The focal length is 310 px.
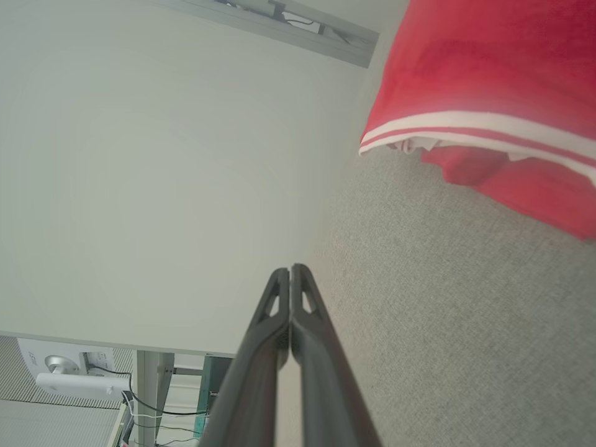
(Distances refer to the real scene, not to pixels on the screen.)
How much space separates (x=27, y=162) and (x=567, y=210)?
0.82 metres

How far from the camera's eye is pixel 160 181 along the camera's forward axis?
67.1cm

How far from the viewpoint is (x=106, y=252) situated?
2.368 feet

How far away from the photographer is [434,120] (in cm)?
16.2

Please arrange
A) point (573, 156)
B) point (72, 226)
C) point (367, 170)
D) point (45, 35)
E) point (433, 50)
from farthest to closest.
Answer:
point (72, 226) > point (45, 35) > point (367, 170) > point (433, 50) > point (573, 156)

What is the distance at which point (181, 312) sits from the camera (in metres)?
0.84

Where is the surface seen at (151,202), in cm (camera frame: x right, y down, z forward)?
(-33.9, -4.8, 68.9)

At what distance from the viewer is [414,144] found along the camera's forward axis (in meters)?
0.20

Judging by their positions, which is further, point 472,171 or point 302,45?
point 302,45

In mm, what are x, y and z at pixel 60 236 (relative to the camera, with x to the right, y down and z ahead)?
(-544, 31, 669)

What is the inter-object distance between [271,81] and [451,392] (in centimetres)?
60.7

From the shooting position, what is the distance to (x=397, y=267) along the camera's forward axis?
9.29 inches

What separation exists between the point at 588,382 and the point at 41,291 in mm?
975

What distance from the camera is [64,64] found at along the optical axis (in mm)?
533

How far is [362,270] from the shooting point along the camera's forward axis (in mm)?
285

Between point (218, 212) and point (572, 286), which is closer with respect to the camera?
point (572, 286)

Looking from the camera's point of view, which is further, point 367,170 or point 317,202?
point 317,202

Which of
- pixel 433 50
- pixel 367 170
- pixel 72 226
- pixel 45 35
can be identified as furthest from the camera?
pixel 72 226

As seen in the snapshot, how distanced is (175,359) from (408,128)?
64.59 inches

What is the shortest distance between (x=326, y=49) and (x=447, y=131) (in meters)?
0.55

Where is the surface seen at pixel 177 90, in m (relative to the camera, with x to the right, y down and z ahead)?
(-0.239, -0.265, 0.593)

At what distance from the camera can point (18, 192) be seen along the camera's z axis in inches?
24.09

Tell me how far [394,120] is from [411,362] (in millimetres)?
159
